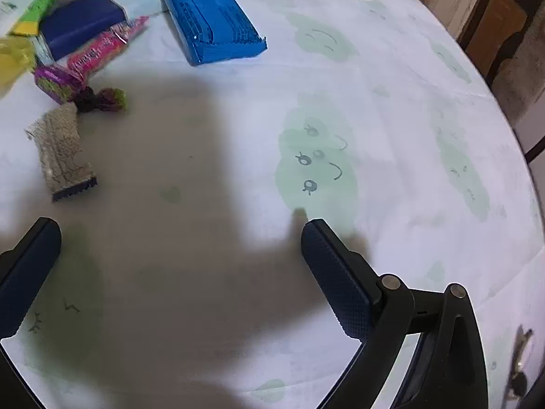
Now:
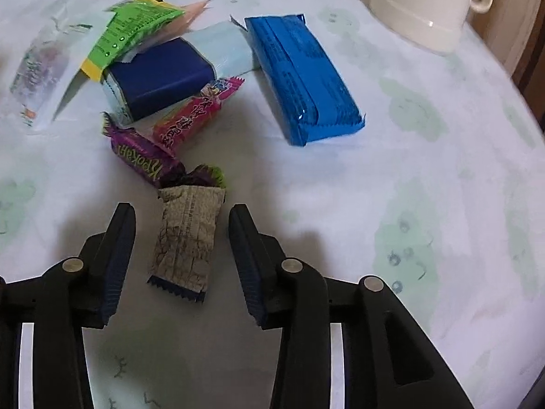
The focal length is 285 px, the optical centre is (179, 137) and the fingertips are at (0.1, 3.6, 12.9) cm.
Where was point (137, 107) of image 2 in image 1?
[56, 48]
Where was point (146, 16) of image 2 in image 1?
out of view
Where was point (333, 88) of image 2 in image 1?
[230, 15]
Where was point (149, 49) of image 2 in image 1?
[69, 3]
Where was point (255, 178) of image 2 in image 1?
[157, 94]
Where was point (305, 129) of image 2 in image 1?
[200, 47]
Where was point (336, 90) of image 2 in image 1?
[233, 16]
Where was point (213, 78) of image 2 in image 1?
[123, 19]
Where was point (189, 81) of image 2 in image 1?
[101, 22]
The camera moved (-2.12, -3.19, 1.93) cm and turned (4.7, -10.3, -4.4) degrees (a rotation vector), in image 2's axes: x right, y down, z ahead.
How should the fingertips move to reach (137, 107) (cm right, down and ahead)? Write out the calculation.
Same point in image 1: (56, 48)
Lens distortion: too large to triangulate
Depth by eye ≈ 17.2 cm
Right of the camera = (x − centre x) × depth ÷ focal length = (137 − 179) × 17.2 ÷ 285 = -2.5 cm
Down from the camera = (y − centre y) × depth ÷ focal length = (107 − 137) × 17.2 ÷ 285 = -1.8 cm
Offset = (right, down, depth) − fingertips = (-2.5, -1.8, 17.2) − (0.1, 3.6, 12.9) = (-2.6, -5.4, 4.3) cm
Between the fingers? no
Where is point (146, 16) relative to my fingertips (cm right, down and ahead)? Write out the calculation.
Same point in image 1: out of view, so can't triangulate
Depth by eye ≈ 19.2 cm
Right of the camera ≈ -2.4 cm
Down from the camera ≈ -8.7 cm
Offset = (right, down, depth) − fingertips = (-2.4, -8.7, 19.2) − (0.1, 3.6, 12.9) = (-2.5, -12.3, 6.3) cm
Between the fingers? no
